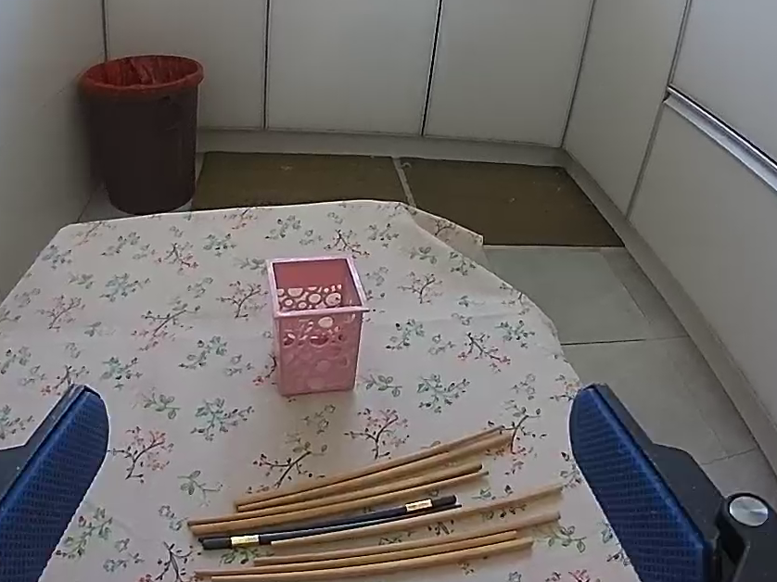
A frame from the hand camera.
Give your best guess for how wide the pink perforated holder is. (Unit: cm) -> About 7.2 cm
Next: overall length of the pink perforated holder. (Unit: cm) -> About 12.0 cm
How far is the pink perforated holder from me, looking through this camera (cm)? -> About 47.8 cm
